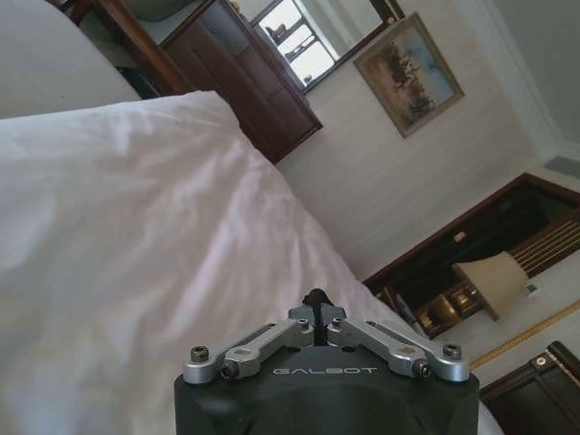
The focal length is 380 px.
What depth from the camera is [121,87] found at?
1.174m

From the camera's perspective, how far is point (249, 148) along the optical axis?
1322 mm

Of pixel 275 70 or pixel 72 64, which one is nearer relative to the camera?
pixel 72 64

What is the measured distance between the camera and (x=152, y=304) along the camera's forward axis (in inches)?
14.91

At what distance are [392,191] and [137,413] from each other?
3.407 metres

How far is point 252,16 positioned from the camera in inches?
115.61

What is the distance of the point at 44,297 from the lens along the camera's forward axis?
0.887 ft

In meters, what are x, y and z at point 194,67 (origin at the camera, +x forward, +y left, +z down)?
(2.637, 0.663, -1.037)

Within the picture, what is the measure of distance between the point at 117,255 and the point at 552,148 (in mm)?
3962

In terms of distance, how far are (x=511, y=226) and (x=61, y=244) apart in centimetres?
382.2

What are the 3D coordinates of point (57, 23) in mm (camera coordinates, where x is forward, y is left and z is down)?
(1069, 652, -544)

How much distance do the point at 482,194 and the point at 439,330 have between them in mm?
1611

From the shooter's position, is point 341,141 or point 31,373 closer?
point 31,373

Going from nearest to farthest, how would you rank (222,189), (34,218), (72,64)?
(34,218) < (222,189) < (72,64)

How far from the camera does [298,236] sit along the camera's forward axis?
1069mm

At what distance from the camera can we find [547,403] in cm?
182.1

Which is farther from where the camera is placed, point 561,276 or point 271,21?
point 271,21

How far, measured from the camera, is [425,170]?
135.38 inches

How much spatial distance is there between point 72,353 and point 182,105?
2.430 ft

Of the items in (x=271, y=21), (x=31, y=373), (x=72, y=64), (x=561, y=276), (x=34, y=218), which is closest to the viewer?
(x=31, y=373)

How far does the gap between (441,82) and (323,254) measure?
258.2 centimetres

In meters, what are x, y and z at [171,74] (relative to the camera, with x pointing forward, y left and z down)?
(1.319, 0.411, -0.496)

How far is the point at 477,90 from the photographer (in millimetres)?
3206
